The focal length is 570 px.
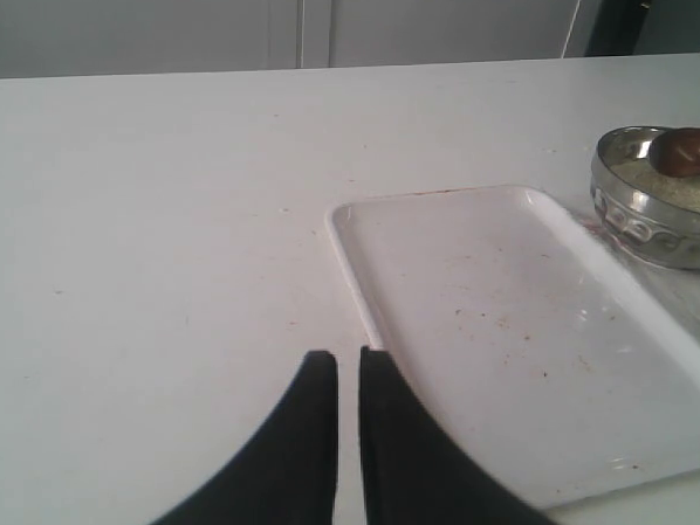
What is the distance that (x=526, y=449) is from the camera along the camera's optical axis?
1.052ft

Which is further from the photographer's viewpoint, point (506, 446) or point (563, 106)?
point (563, 106)

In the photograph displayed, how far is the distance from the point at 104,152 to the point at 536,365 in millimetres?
425

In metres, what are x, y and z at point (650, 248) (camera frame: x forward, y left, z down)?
(0.442, -0.226, -0.011)

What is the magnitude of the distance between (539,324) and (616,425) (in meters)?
0.082

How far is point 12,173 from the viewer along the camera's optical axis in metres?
0.503

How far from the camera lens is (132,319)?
37.8 centimetres

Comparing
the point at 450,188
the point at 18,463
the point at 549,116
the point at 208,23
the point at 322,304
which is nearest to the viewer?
the point at 18,463

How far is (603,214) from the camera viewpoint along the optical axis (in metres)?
0.466

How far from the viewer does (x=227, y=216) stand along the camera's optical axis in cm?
47.4

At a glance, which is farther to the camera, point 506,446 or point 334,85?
point 334,85

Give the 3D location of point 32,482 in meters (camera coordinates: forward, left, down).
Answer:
(0.290, 0.157, 0.109)

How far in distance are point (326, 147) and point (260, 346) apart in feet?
0.895

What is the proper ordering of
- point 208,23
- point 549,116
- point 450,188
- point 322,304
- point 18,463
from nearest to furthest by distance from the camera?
1. point 18,463
2. point 322,304
3. point 450,188
4. point 549,116
5. point 208,23

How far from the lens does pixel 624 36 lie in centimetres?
119.4

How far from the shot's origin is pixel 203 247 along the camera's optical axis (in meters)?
0.441

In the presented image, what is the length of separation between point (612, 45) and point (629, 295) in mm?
972

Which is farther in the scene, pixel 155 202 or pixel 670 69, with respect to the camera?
pixel 670 69

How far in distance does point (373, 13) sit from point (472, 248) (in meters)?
0.675

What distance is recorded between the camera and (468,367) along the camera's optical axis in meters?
0.363

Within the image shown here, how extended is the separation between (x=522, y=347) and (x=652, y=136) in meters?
0.256

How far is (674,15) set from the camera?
1153 mm

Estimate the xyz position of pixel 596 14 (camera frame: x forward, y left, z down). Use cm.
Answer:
(112.7, -48.1, -48.5)
